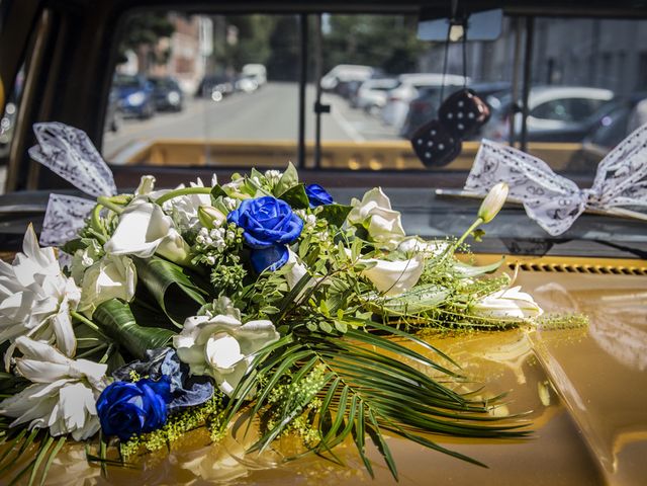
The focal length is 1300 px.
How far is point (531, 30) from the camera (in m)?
2.60
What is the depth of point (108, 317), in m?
1.71
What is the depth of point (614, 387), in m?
1.65
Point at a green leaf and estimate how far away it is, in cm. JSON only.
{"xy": [128, 329], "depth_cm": 169.4}
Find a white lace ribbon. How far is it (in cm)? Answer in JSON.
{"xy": [73, 170], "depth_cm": 230.7}
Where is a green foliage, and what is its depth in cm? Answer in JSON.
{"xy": [363, 394], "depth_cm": 162.2}
